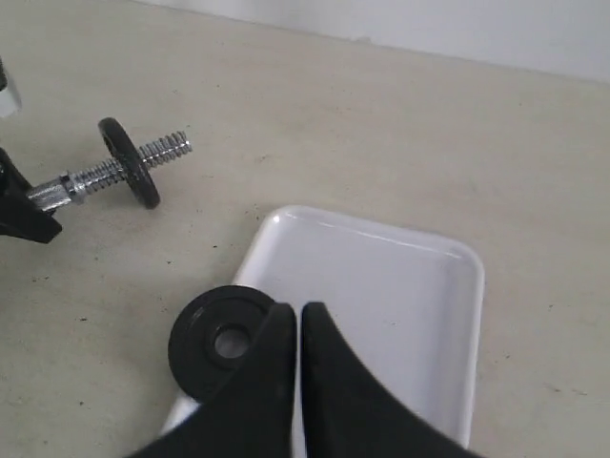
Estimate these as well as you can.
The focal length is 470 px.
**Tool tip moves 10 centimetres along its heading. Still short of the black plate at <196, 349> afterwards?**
yes

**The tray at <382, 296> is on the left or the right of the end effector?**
right

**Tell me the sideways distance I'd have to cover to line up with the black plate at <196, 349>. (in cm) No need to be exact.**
7 centimetres to the left

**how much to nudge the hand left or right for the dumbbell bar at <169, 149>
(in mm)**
118 millimetres to the left

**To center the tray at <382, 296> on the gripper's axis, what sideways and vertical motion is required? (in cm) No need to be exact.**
7 centimetres to the right, 13 centimetres down

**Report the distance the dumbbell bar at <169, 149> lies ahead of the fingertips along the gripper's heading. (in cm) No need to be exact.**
32 centimetres

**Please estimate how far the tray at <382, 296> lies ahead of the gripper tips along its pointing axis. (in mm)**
242 millimetres

